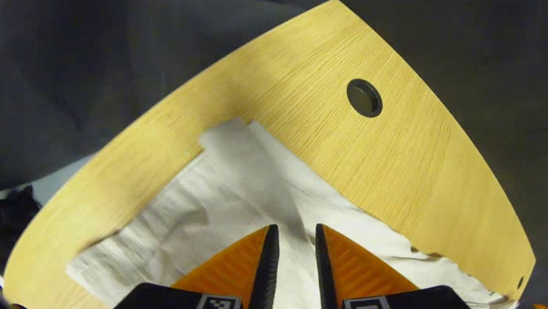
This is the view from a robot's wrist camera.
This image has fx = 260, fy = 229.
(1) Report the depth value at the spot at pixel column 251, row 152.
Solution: 213 mm
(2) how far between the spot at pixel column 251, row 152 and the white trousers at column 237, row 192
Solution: 40 mm
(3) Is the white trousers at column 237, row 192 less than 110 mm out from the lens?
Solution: No
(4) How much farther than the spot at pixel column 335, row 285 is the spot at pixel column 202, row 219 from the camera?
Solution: 102 mm
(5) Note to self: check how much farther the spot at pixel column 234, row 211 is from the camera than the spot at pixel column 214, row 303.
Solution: 126 mm
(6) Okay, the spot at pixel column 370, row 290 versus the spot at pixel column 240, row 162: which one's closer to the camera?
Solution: The spot at pixel column 370, row 290
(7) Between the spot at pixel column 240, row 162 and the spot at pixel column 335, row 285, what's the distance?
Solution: 142 mm
